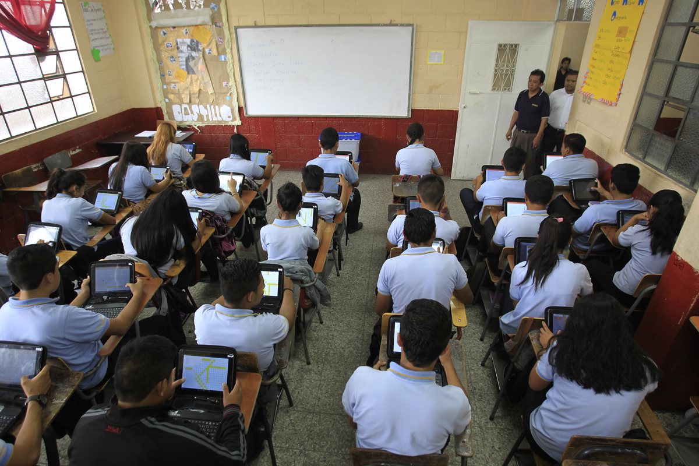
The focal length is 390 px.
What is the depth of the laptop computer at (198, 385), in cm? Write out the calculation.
Edge pixels: (209, 345), (209, 436)
Physical span: about 38.6 cm
Span in the image = 436 - 345 = 91 px
Distance from the camera = focal length * physical span / span in the image = 390 * 38.6 / 91 = 165.4 cm
